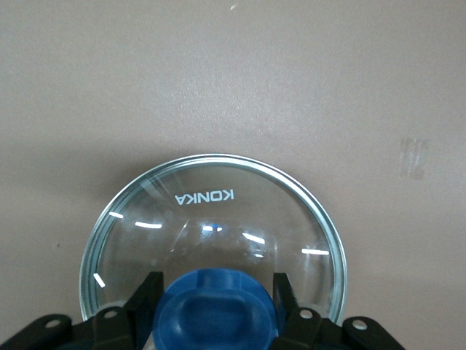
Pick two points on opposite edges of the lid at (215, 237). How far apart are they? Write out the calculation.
Physical size ≈ 15.8 cm
Opposite edges: (91, 235), (339, 239)
Apparent size = √((339 − 91)² + (239 − 235)²) = 248 px
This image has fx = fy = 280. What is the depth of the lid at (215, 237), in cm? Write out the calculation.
Distance from the camera = focal length × physical size / apparent size = 280 × 15.8 / 248 = 17.8 cm
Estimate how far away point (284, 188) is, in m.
0.184
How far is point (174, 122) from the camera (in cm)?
18.4
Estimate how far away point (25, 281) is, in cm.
18.7
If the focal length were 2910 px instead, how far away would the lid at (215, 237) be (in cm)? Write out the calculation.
Distance from the camera = focal length × physical size / apparent size = 2910 × 15.8 / 248 = 185.4 cm
